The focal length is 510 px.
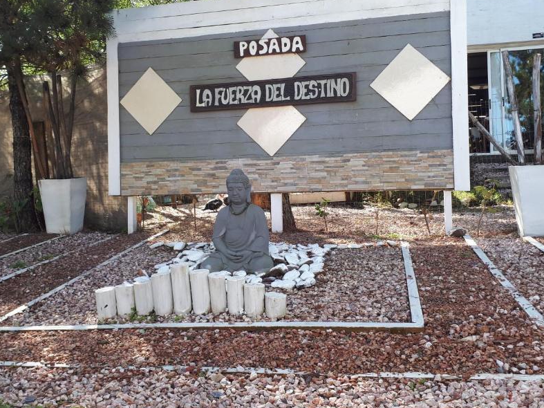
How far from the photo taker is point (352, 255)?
228 inches

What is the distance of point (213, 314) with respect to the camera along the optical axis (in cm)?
405

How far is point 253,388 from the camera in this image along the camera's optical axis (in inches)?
111

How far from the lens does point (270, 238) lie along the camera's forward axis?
693 cm

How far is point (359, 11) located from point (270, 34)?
3.94 feet

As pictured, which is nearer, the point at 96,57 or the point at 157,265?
the point at 157,265

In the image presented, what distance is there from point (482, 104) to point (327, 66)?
7.20 metres

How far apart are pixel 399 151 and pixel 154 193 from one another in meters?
3.45

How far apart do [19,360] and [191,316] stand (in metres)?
1.27

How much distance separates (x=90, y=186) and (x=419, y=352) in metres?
6.58

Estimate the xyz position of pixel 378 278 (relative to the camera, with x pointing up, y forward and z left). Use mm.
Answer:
(-687, 4853, -985)

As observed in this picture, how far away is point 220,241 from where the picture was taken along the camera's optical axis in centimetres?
491

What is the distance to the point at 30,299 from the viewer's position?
4.72 meters

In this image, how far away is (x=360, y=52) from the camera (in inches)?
263

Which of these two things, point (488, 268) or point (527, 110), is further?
point (527, 110)

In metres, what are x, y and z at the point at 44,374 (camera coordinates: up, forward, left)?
(-1.03, 3.07, 1.38)

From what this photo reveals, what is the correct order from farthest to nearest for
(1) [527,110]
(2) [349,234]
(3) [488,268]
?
(1) [527,110]
(2) [349,234]
(3) [488,268]

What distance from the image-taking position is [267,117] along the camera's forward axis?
687 centimetres

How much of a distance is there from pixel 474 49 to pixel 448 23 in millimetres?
6160

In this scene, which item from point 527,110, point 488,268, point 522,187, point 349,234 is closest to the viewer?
point 488,268

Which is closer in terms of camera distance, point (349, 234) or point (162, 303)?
point (162, 303)

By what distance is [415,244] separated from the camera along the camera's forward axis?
6.42 meters

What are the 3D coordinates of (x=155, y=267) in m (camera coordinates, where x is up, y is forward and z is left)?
(-0.67, 5.40, 1.24)
